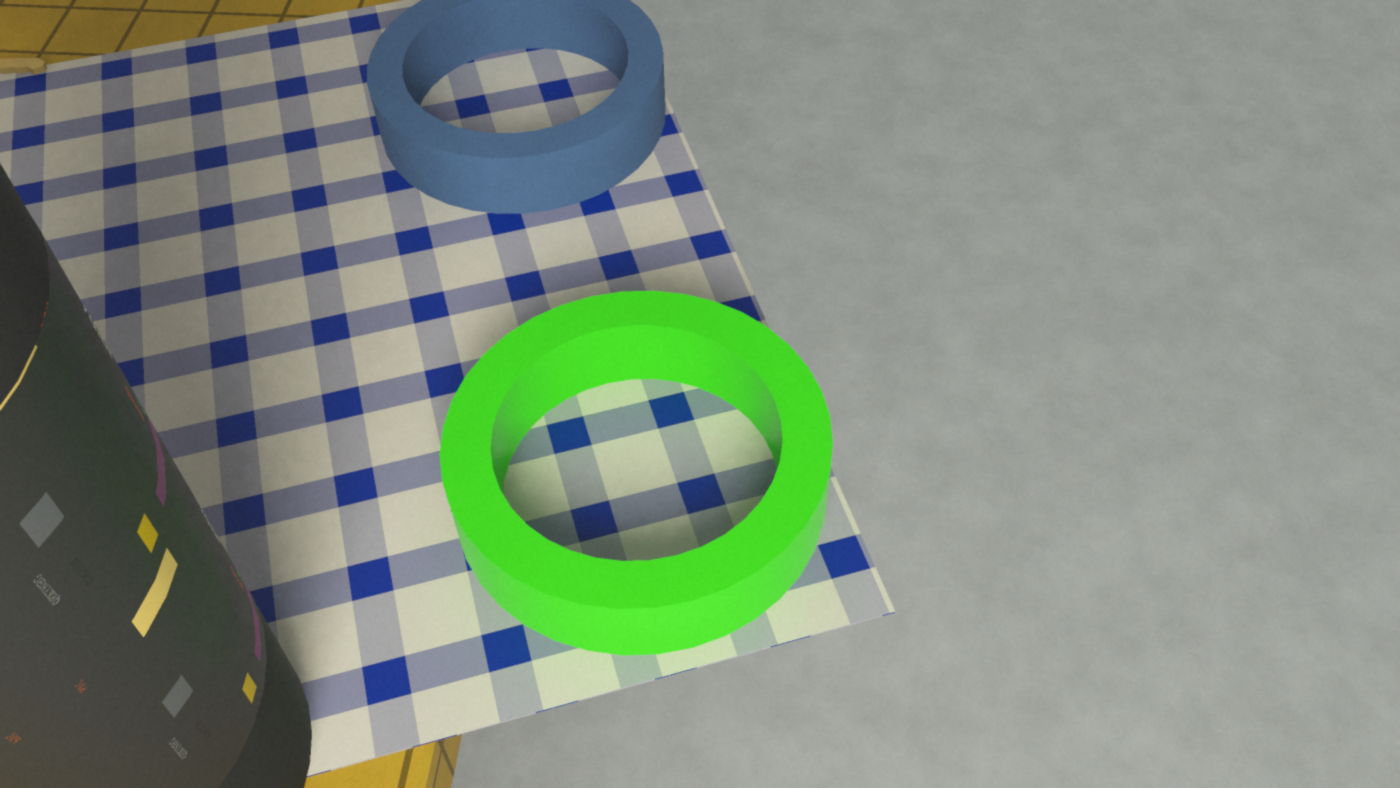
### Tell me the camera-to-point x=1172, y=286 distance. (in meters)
approx. 1.637 m

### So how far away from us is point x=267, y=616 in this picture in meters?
approx. 0.329 m

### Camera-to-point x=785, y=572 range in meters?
approx. 0.322 m

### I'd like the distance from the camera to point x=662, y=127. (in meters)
approx. 0.444 m

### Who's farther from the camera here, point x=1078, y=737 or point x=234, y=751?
point x=1078, y=737

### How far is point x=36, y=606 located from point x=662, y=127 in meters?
approx. 0.292 m

